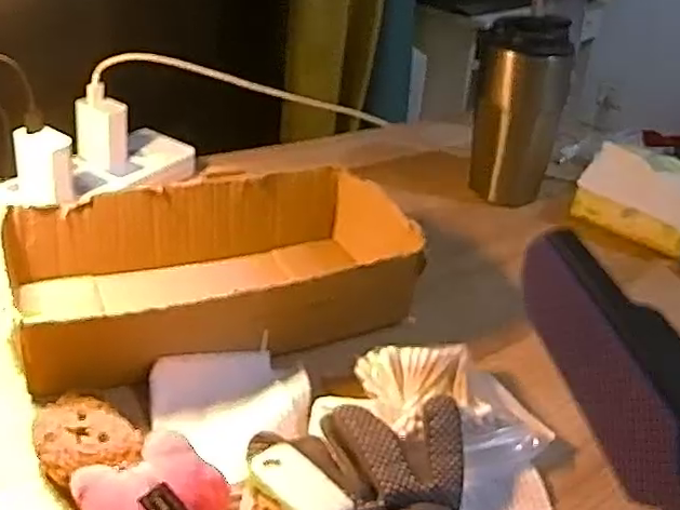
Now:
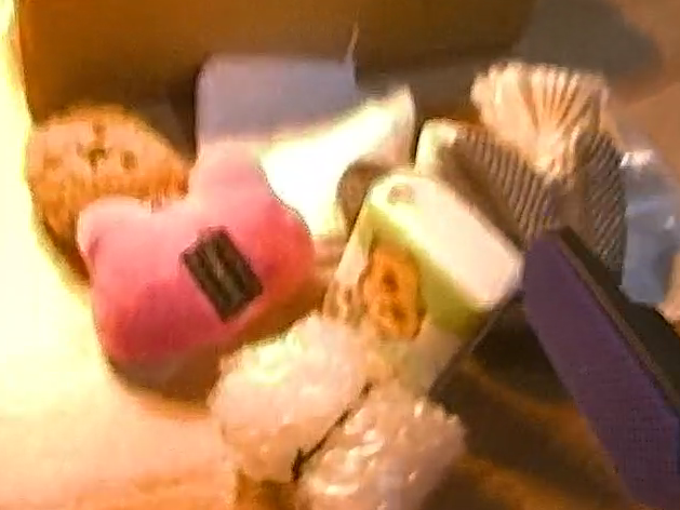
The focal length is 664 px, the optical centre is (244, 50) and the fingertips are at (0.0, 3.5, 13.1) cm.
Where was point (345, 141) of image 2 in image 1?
[258, 412]
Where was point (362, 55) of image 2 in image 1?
[274, 346]
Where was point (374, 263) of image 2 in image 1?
[258, 503]
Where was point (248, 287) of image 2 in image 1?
out of view
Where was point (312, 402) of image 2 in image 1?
out of view
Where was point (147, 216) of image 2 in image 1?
[115, 475]
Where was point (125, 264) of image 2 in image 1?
[103, 505]
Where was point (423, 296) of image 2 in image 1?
out of view
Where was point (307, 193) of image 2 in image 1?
[226, 454]
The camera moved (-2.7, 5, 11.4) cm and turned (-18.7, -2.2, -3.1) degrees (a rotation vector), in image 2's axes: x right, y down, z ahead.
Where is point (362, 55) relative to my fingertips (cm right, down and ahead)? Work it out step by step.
Match in image 1: (274, 346)
Lens distortion: large, but it mostly cancels out here
With the camera's turn undone = (274, 346) rotated by (18.7, 2.2, 3.1) degrees = (287, 114)
Parallax in x = 287 - 362 = -75 px
Pixels from centre = 287 - 244 = 43 px
Depth = (focal length · move right - pixels from centre · move ahead) / parallax = (664 · (-2.7) - 43 · 11.4) / (-75) = (-1792.8 - 490.2) / (-75) = -2283 / (-75) = 30.4 cm
Right of the camera = (x - centre x) · depth / focal length = (362 - 244) · 30.4 / 664 = 5.4 cm
Down from the camera = (y - centre y) · depth / focal length = (55 - 50) · 30.4 / 664 = 0.2 cm
From the fingertips = (right, down, depth) - fingertips = (5.4, 0.2, 30.4) - (0.0, 3.5, 13.1) = (5.4, -3.3, 17.3) cm
Between the fingers? no
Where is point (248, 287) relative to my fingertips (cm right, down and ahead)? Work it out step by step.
Match in image 1: out of view, so can't triangulate
Depth ≈ 18.7 cm
Right of the camera ≈ 0.1 cm
Down from the camera ≈ 7.0 cm
From the fingertips = (right, down, depth) - fingertips = (0.1, 7.0, 18.7) - (0.0, 3.5, 13.1) = (0.1, 3.5, 5.6) cm
Between the fingers? no
